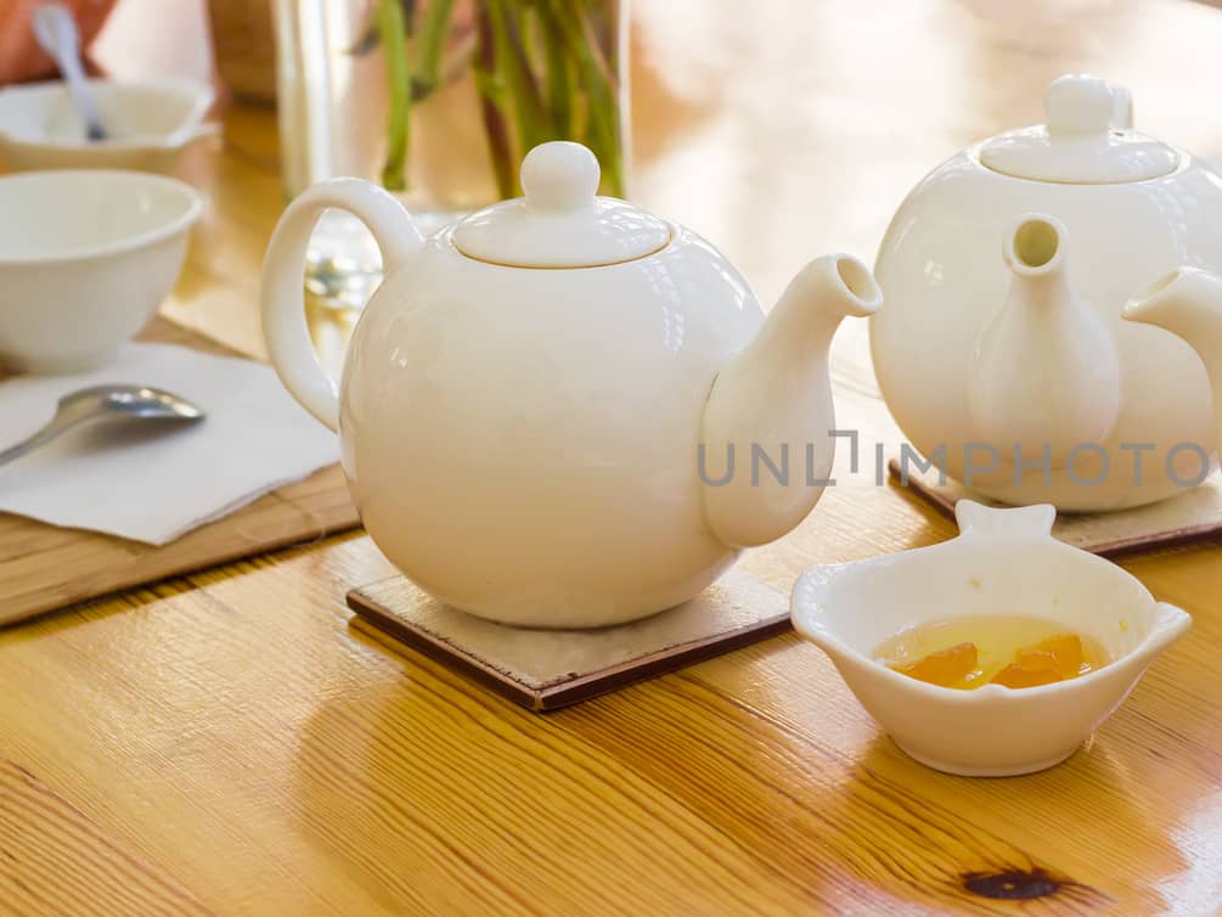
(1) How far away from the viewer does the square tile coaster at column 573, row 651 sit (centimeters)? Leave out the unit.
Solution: 91.1
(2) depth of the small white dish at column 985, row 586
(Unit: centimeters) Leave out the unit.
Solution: 90.3
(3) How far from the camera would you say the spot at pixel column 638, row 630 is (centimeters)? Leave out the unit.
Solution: 92.5
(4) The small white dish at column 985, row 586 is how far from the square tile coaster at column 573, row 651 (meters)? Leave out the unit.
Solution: 0.132
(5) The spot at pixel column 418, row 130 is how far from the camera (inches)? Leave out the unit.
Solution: 48.9
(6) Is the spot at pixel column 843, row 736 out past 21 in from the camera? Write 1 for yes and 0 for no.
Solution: 1
